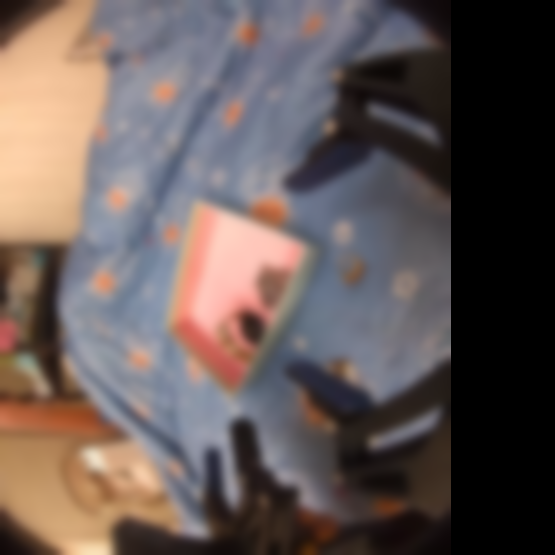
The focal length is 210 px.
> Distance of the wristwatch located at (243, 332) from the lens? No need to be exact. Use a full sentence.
The camera is separated from the wristwatch located at (243, 332) by 0.27 m.
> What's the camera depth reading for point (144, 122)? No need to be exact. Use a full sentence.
The depth of point (144, 122) is 0.34 m.
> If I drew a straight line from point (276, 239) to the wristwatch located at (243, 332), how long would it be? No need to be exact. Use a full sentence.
A straight line from point (276, 239) to the wristwatch located at (243, 332) would be 0.12 m long.
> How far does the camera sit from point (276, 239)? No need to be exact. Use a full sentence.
Relative to the camera, point (276, 239) sits at a depth of 0.23 m.
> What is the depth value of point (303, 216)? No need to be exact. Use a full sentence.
From the viewpoint of this photo, point (303, 216) is 0.20 m away.
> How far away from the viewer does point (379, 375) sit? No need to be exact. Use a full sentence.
From the look of it, point (379, 375) is 0.14 m from the camera.
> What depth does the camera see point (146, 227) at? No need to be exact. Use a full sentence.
The distance between the lens and point (146, 227) is 0.43 m.
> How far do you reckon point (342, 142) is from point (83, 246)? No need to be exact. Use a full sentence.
The estimated distance from point (83, 246) to point (342, 142) is 0.58 m.
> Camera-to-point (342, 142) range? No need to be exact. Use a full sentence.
Seen from the camera, point (342, 142) lies at a depth of 0.06 m.
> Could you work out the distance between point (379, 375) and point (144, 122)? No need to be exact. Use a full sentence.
Taking depth into account, point (379, 375) and point (144, 122) are 0.55 m apart.
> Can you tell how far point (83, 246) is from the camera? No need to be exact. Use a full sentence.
The range from the camera to point (83, 246) is 0.46 m.
